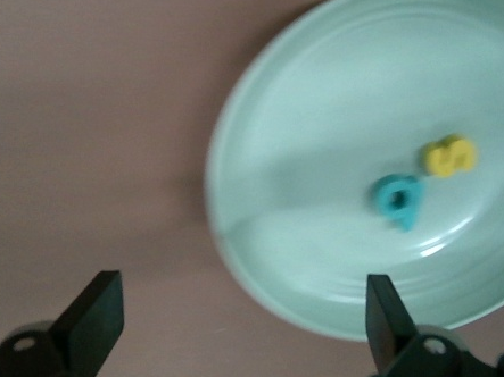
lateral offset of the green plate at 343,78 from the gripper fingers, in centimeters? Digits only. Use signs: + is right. 4.4
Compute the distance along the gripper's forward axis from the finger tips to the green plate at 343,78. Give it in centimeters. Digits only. 6.0
